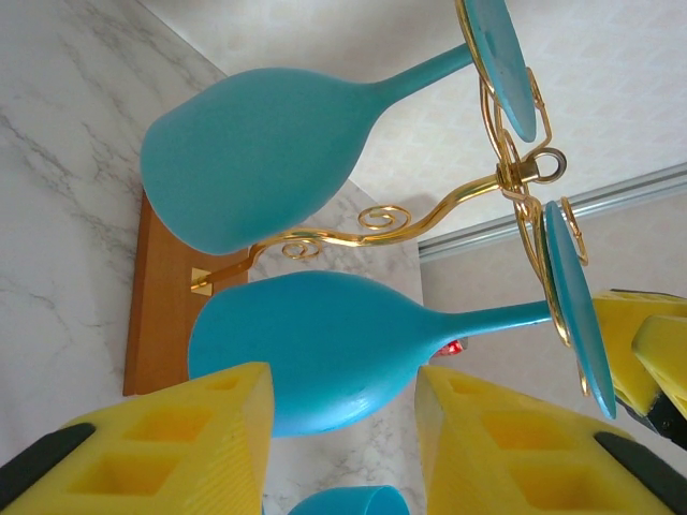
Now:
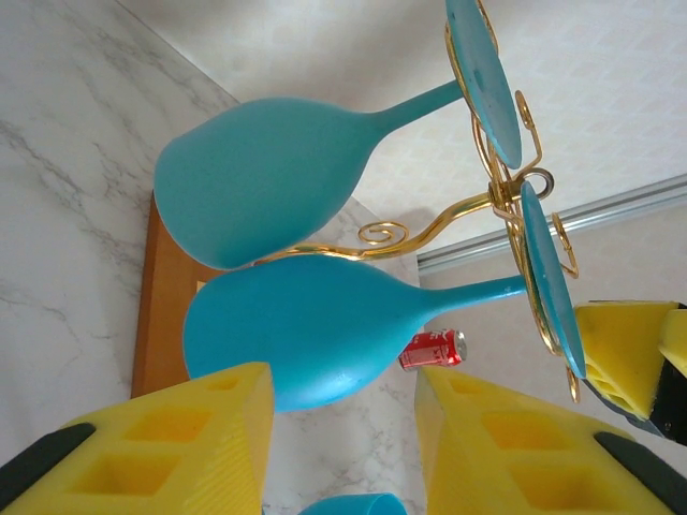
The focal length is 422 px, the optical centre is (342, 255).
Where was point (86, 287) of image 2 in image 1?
[75, 273]
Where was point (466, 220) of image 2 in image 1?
[469, 205]
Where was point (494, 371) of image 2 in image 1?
[495, 360]
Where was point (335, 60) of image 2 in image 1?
[335, 39]
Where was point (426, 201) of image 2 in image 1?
[428, 186]
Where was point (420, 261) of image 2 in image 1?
[421, 248]
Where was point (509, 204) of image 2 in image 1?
[518, 186]
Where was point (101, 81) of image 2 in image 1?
[90, 58]
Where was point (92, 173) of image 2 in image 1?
[81, 155]
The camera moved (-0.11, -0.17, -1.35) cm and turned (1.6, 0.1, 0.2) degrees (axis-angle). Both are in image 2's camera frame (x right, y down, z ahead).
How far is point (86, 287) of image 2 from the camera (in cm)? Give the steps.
Same point in image 1: (75, 273)
Lens distortion: small
With the camera's turn undone = (75, 273) rotated by (-1.6, -0.1, -0.2) degrees = (74, 286)
Shift in x = 74 − 86 = -12 px
Pixels from centre = 74 − 342 = -268 px
Depth = (focal length × move right − pixels from centre × move ahead) / shift = (422 × (-0.11) − (-268) × (-1.35)) / (-12) = (-46.42 − 361.8) / (-12) = -408.22 / (-12) = 34.0 cm
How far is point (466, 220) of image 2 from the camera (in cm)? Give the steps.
Same point in image 1: (469, 205)
Lens distortion: small
With the camera's turn undone = (469, 205) rotated by (-1.6, -0.1, -0.2) degrees = (468, 216)
Shift in y = 216 − 220 = -4 px, too small to triangulate
Estimated depth ≈ 87.8 cm
